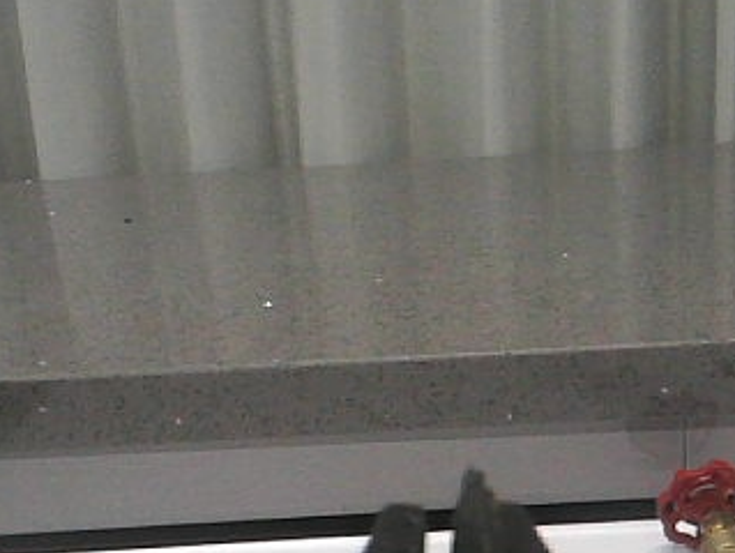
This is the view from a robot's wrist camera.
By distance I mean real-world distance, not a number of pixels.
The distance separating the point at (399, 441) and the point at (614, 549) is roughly 0.120 meters.
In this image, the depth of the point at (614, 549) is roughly 0.542 meters.
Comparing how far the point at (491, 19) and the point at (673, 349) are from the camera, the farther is the point at (491, 19).
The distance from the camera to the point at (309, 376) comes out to 0.568 meters.
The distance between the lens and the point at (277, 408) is 0.575 meters.
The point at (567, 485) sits 0.578 meters from the camera.
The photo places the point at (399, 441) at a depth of 0.575 meters.
